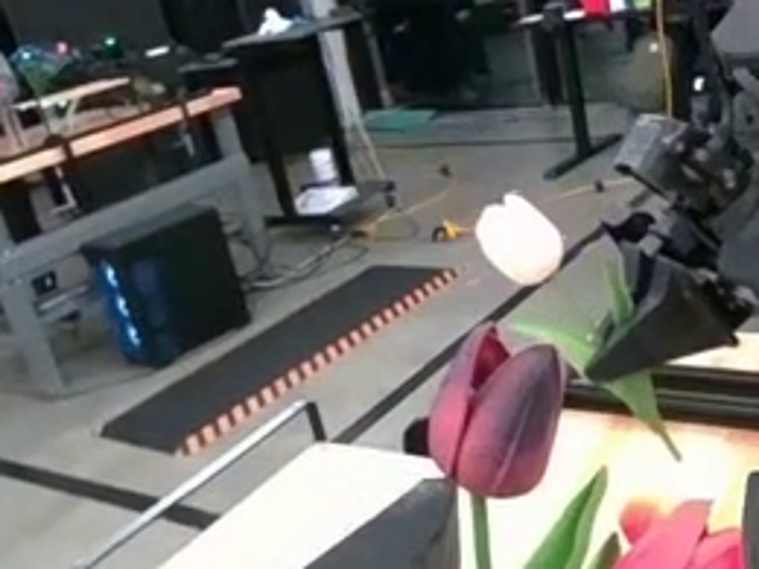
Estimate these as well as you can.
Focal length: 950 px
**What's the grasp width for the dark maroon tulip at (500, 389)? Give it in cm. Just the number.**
3.2

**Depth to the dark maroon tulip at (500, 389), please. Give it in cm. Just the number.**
25.2

